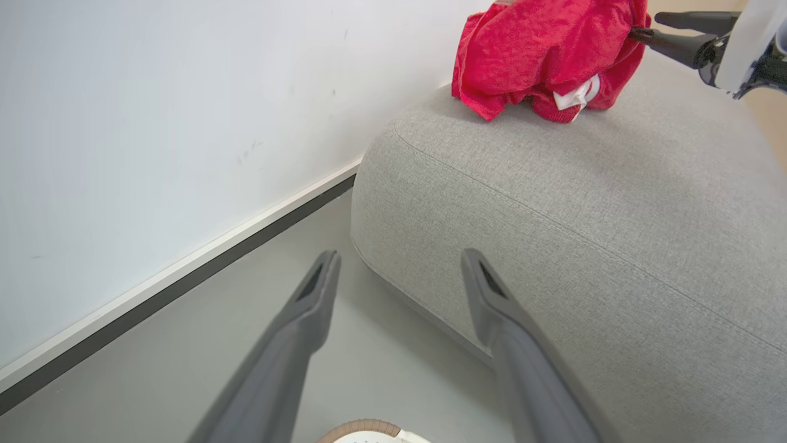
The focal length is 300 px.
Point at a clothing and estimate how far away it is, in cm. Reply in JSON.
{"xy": [537, 43], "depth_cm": 31.2}
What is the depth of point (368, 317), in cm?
55.9
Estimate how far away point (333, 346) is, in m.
0.511
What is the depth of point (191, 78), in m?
0.374
